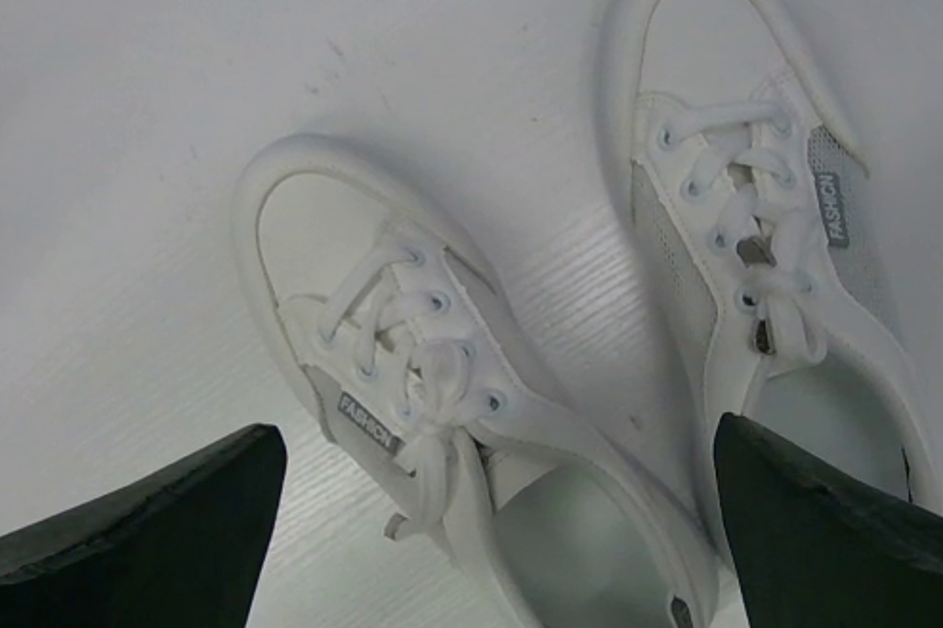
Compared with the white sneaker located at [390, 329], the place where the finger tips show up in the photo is lower.
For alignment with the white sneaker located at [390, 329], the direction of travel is left.
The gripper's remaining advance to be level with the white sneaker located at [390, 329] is 7.8 centimetres.
